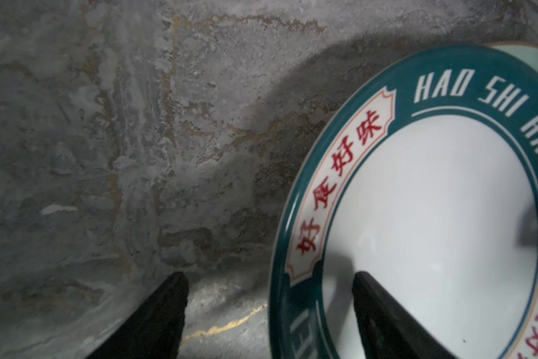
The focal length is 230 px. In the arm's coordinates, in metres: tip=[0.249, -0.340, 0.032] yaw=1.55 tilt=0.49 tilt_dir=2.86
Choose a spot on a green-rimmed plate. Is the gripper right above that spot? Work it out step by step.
Green-rimmed plate: pixel (445, 174)
Spot straight below the gripper: (270, 289)
Gap right in the picture ≈ 0.090 m
Gap up in the picture ≈ 0.043 m
Picture right, in the arm's axes = (cos(yaw), sin(yaw)) = (cos(1.55), sin(1.55)) = (0.021, 1.000)
Picture up, in the arm's axes = (-sin(yaw), cos(yaw)) = (-1.000, 0.021)
Move = gap right * picture right + gap up * picture up = 0.090 * (0.021, 1.000) + 0.043 * (-1.000, 0.021) = (-0.041, 0.091) m
Target = tip + move = (0.249, -0.340) + (-0.041, 0.091) = (0.208, -0.249) m
Length of the move = sqrt((-0.041)^2 + 0.091^2) = 0.100 m
Lined up (within 0.02 m)? 0.100 >= 0.02, so no
